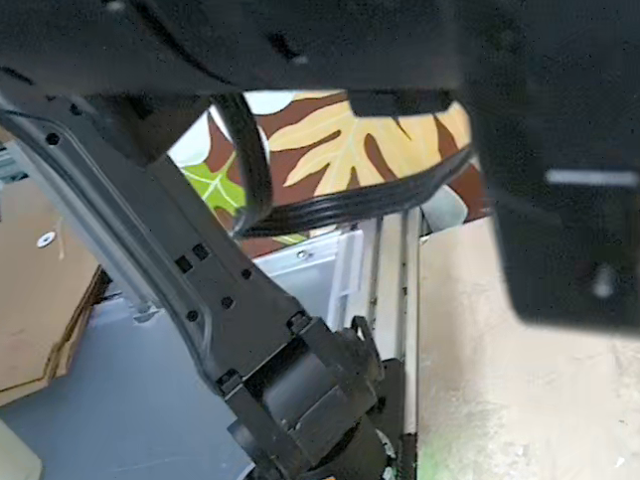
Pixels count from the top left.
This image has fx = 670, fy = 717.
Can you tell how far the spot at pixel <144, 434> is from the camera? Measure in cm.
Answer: about 64.2 centimetres
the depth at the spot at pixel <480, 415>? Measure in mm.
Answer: about 493 millimetres
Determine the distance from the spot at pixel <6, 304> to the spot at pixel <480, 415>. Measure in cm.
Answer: about 61.1 centimetres
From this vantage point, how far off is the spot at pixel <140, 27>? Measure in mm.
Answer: about 97 millimetres
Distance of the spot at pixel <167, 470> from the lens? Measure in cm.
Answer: about 59.7 centimetres
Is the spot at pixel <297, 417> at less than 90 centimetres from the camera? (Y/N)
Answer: Y
